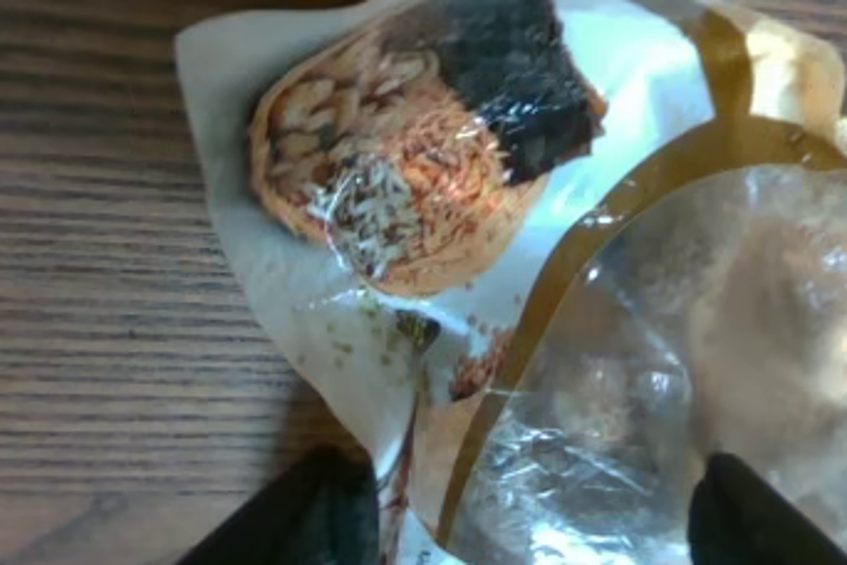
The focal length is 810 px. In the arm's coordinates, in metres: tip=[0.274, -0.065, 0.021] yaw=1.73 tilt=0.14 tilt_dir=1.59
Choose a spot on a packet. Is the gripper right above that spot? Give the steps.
Packet: at (605, 266)
Where the gripper would land: (519, 490)
Error right in the picture ≈ 0.010 m
Error up in the picture ≈ 0.028 m
Picture right, in the arm's axes = (cos(yaw), sin(yaw)) = (cos(1.73), sin(1.73)) = (-0.159, 0.987)
Picture up, in the arm's axes = (-sin(yaw), cos(yaw)) = (-0.987, -0.159)
Move = error right × picture right + error up × picture up = 0.010 × (-0.159, 0.987) + 0.028 × (-0.987, -0.159) = (-0.029, 0.005) m
Target = tip + move = (0.274, -0.065) + (-0.029, 0.005) = (0.245, -0.060) m
Distance to move = √((-0.029)² + 0.005²) = 0.029 m
Lined up (within 0.02 m)? 0.029 ≥ 0.02, so no
